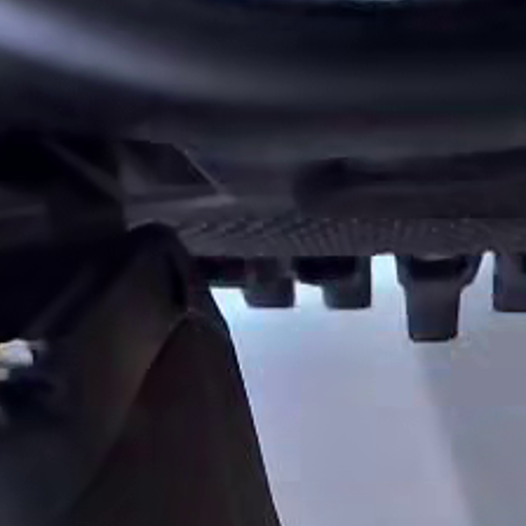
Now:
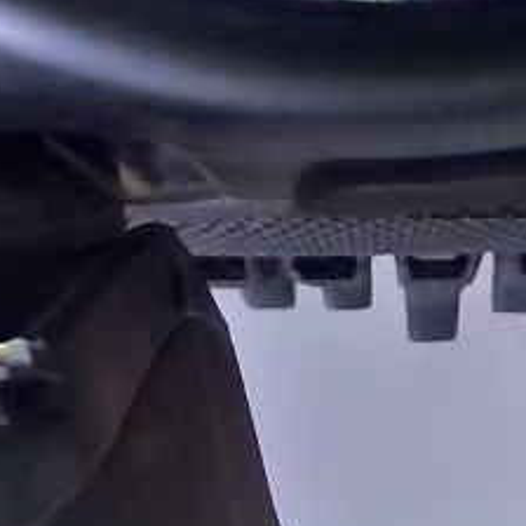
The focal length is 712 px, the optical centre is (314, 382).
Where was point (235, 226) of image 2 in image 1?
on the gripper
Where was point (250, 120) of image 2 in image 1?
on the gripper
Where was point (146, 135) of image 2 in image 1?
on the gripper
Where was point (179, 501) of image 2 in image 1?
on the gripper
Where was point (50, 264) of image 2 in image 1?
on the gripper
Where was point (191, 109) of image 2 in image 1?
on the gripper
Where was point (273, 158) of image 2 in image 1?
on the gripper
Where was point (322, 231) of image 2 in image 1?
on the gripper
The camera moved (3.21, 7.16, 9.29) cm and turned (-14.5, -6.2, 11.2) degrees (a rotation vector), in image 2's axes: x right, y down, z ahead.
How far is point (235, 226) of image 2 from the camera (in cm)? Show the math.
Same point in image 1: it moves with the camera, so can't triangulate
Estimated depth ≈ 10.1 cm
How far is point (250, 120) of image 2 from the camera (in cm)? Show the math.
Same point in image 1: it moves with the camera, so can't triangulate
Estimated depth ≈ 5.8 cm
